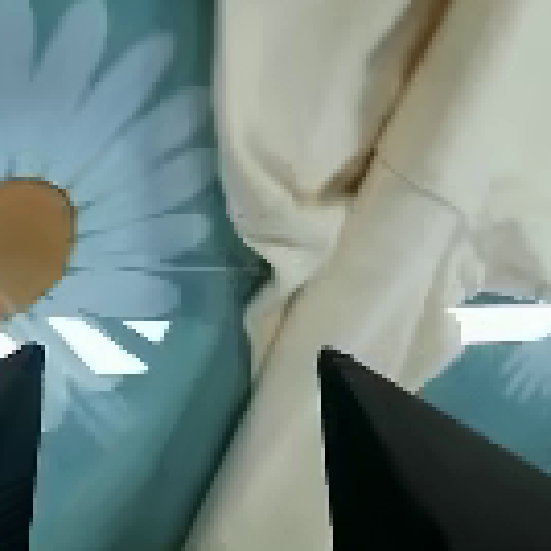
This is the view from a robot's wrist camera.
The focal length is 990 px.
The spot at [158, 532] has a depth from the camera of 12.3 inches.
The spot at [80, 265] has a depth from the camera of 9.3 inches.
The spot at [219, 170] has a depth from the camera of 10.0 inches.
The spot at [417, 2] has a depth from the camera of 10.7 inches.
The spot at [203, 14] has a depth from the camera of 8.8 inches.
